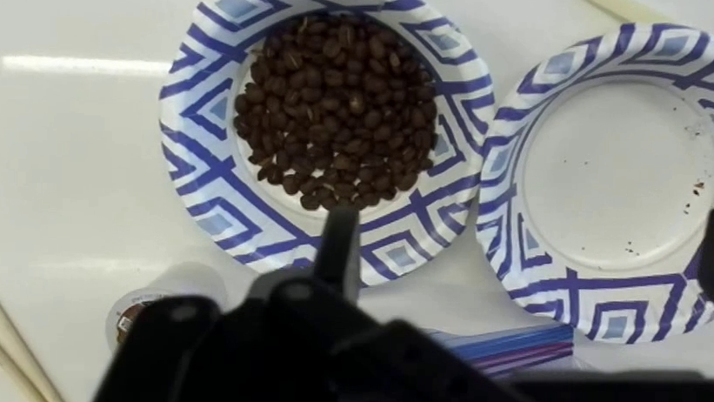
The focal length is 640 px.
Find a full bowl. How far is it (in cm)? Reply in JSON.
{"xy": [196, 118], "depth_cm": 28.9}
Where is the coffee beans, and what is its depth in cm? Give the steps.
Position in the image: (339, 110)
Endpoints: (236, 111), (437, 111)
Apparent size = 437 - 236 = 201 px
Physical size ≈ 9.7 cm
Depth = focal length · physical size / apparent size = 640 · 9.7 / 201 = 30.9 cm
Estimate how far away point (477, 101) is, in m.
0.28
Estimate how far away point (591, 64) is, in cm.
27.9
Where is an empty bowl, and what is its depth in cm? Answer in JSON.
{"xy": [622, 179], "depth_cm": 32.3}
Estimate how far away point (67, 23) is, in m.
0.31
